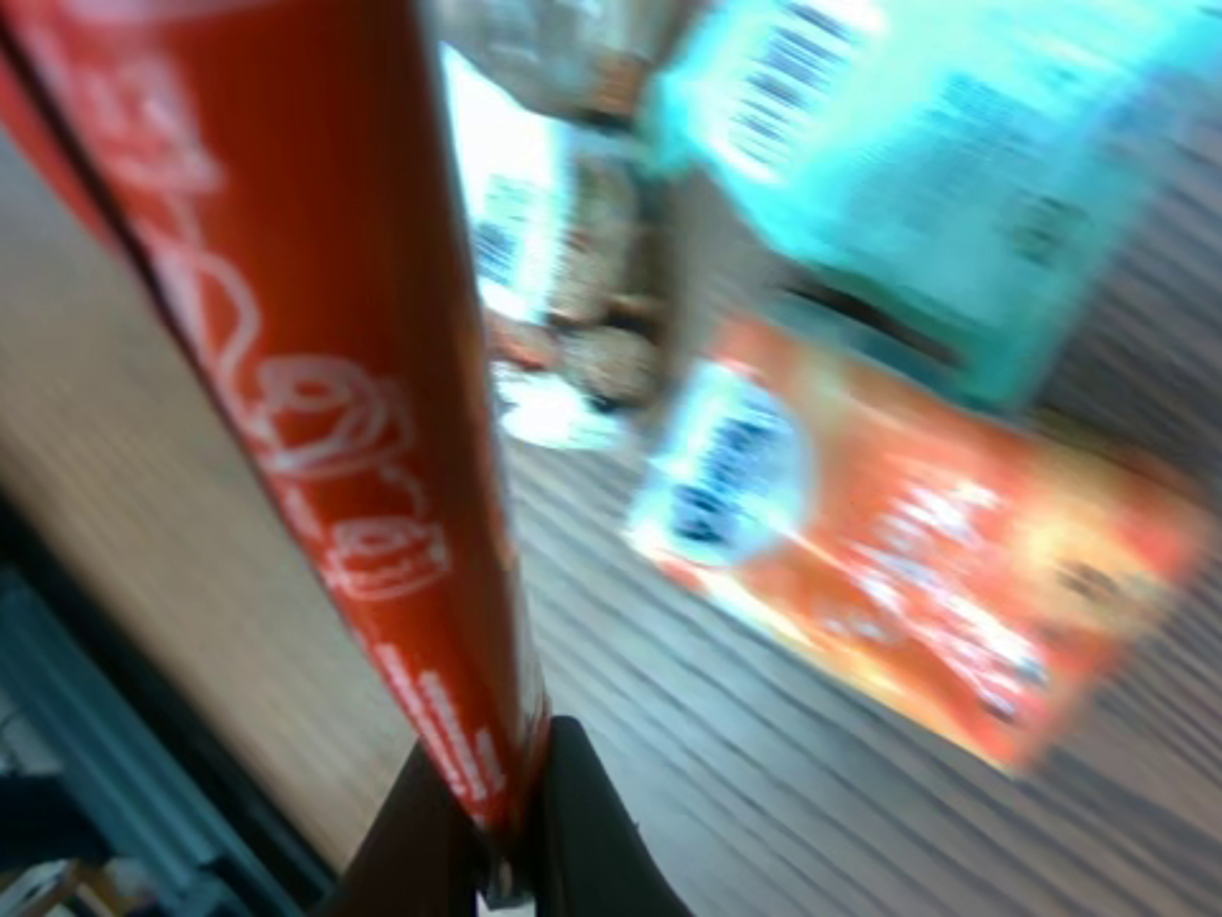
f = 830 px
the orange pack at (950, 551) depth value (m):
0.13
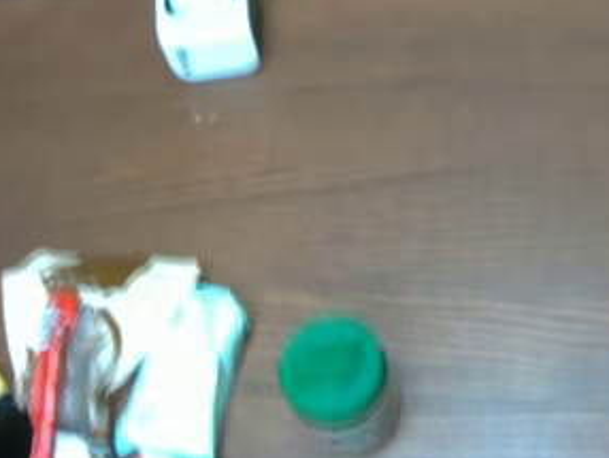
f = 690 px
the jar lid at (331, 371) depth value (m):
0.42
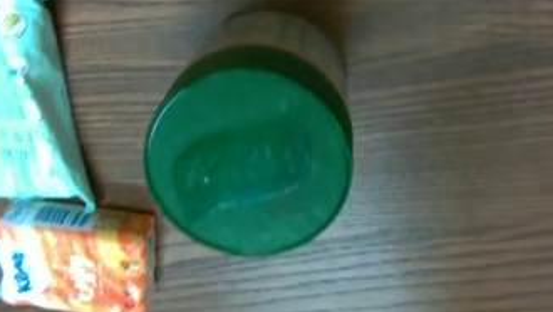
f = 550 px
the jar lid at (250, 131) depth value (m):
0.16
